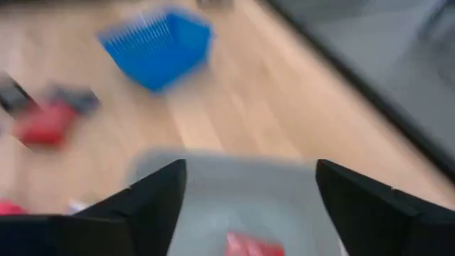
> Which direction and how far sideways to align the fingertips with the red block at (43, 124)? Tell me briefly.
From here, 242mm to the left.
> The red block at (43, 124) — how far ahead of the fingertips along the approach axis? Tell me briefly.
About 173mm along the axis.
